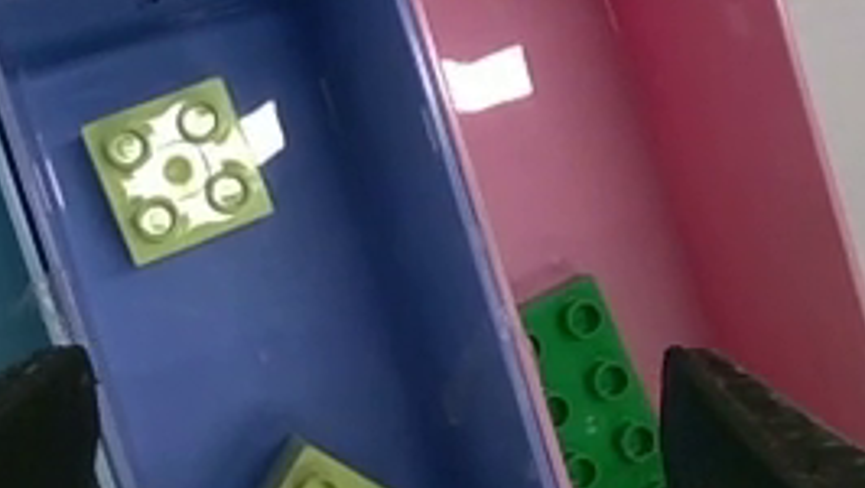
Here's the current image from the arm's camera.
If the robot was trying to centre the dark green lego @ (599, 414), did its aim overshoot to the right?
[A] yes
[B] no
[B]
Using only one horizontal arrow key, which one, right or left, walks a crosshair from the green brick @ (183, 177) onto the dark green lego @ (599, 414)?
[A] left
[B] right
[B]
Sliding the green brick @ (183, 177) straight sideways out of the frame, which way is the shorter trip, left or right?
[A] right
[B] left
[B]
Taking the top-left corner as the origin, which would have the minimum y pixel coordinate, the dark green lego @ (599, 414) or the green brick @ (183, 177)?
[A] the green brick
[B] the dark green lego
[A]
